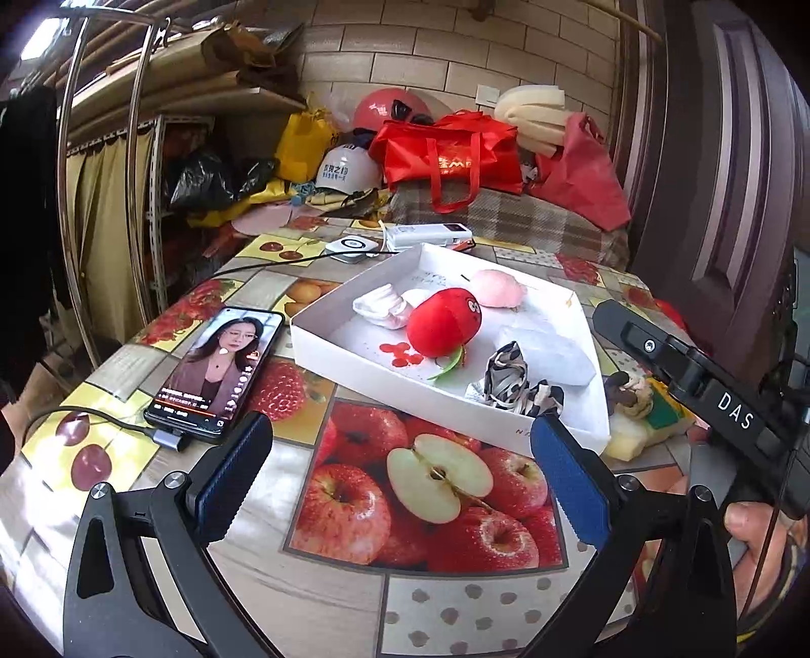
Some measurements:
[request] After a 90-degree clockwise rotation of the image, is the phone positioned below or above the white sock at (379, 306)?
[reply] above
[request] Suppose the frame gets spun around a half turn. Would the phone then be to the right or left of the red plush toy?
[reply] right
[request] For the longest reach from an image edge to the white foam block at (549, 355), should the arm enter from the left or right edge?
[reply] left
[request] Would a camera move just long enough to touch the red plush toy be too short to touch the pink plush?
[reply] yes
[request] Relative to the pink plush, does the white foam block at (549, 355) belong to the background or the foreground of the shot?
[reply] the foreground
